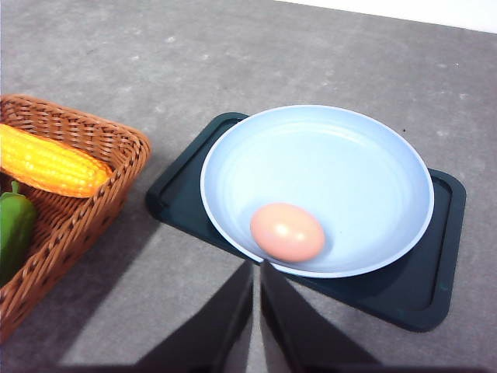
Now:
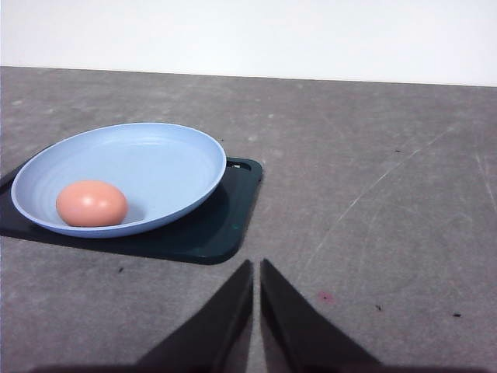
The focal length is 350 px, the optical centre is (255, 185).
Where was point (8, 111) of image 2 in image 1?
[164, 52]
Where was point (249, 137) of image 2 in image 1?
[438, 131]
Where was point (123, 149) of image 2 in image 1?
[296, 137]
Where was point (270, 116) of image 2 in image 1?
[462, 96]
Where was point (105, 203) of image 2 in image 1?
[306, 239]
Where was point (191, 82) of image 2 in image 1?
[354, 26]
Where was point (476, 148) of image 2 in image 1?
out of view
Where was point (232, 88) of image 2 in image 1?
[407, 42]
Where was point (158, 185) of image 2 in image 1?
[341, 197]
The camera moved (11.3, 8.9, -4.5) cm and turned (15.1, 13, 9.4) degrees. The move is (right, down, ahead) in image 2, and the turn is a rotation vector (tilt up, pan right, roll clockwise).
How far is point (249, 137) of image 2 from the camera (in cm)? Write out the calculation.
Same point in image 1: (438, 131)
Lens distortion: small
With the camera's turn undone = (438, 131) rotated by (-15.1, -13, -9.4) degrees = (342, 204)
Disparity in x = 342 - 249 = 93 px
Pixels from centre = 342 - 255 = 87 px
Depth = (focal length · move right - pixels from centre · move ahead) / disparity = (350 · 11.3 - 87 · (-4.5)) / 93 = (3955 - (-391.5)) / 93 = 4346.5 / 93 = 46.7 cm
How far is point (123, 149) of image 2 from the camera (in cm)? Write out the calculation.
Same point in image 1: (296, 137)
Lens distortion: small
With the camera's turn undone = (296, 137) rotated by (-15.1, -13, -9.4) degrees = (215, 230)
Disparity in x = 215 - 123 = 92 px
Pixels from centre = 215 - 255 = -40 px
Depth = (focal length · move right - pixels from centre · move ahead) / disparity = (350 · 11.3 - (-40) · (-4.5)) / 92 = (3955 - 180) / 92 = 3775 / 92 = 41.0 cm
